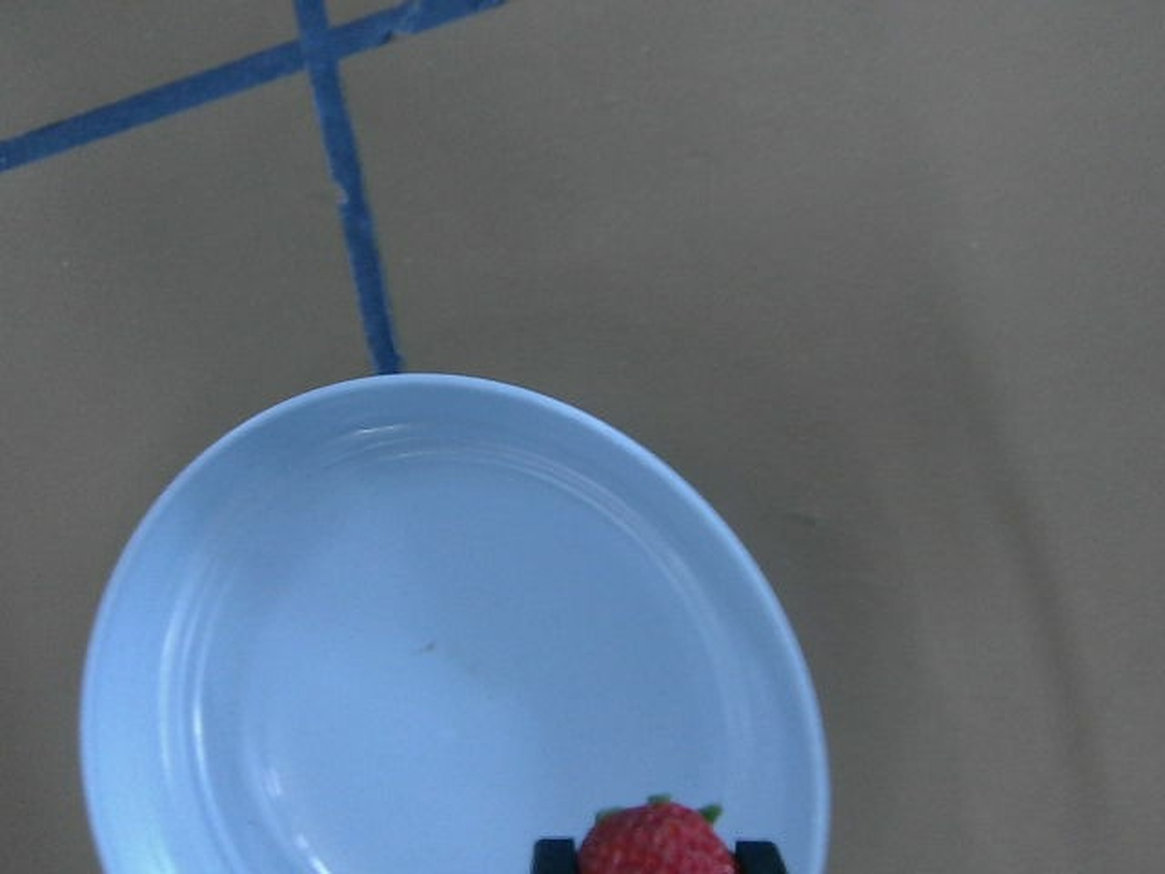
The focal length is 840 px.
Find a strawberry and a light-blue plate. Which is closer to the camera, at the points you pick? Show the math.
Strawberry: pixel (661, 836), depth: about 13.6 cm
Light-blue plate: pixel (426, 623), depth: about 23.7 cm
Depths: 13.6 < 23.7
Answer: strawberry
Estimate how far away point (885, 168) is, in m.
0.220
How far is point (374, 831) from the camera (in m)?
0.242
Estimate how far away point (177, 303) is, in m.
0.258
